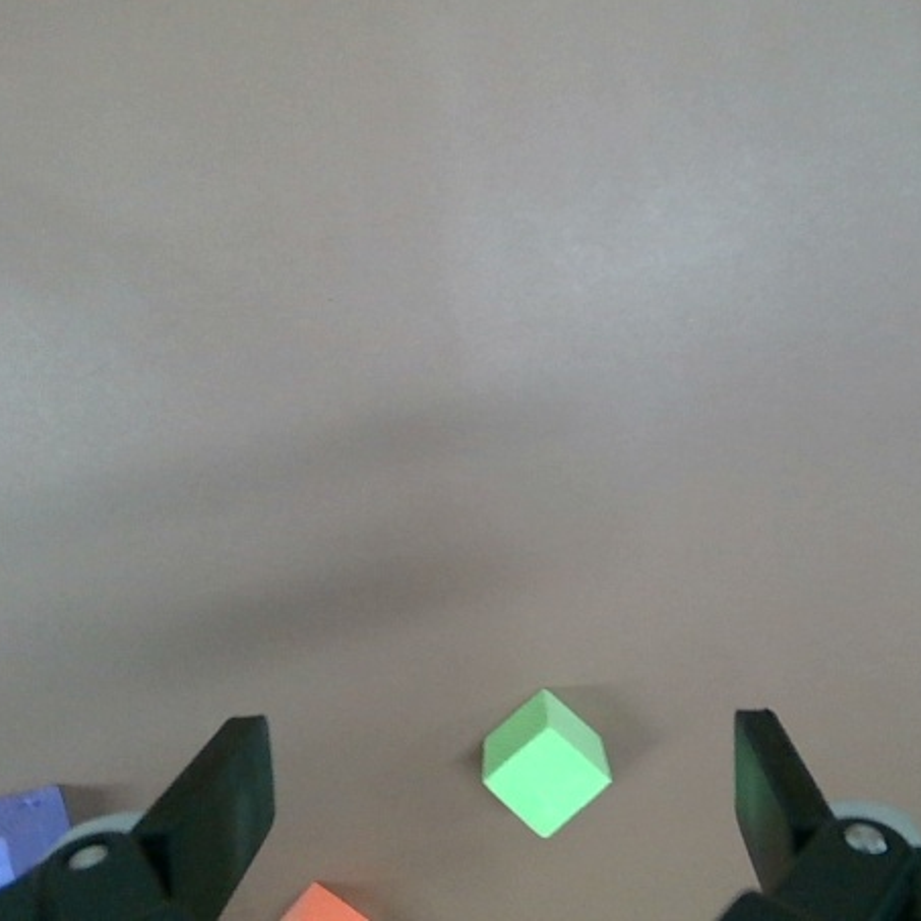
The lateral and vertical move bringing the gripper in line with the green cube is 0.6cm to the right and 19.1cm down.
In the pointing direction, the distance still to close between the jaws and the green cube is 33.0cm.
